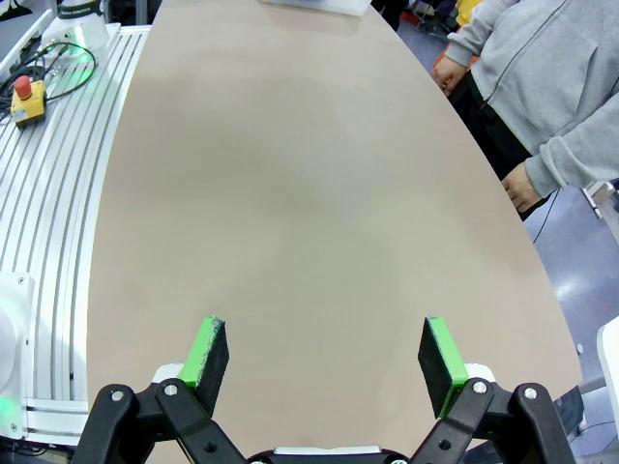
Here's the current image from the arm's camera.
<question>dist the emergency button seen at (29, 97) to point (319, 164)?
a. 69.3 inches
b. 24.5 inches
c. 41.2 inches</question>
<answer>b</answer>
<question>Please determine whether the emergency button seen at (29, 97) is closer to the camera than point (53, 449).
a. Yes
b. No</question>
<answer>b</answer>
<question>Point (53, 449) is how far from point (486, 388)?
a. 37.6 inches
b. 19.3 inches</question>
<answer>b</answer>
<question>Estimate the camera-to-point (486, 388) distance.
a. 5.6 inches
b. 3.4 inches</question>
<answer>b</answer>
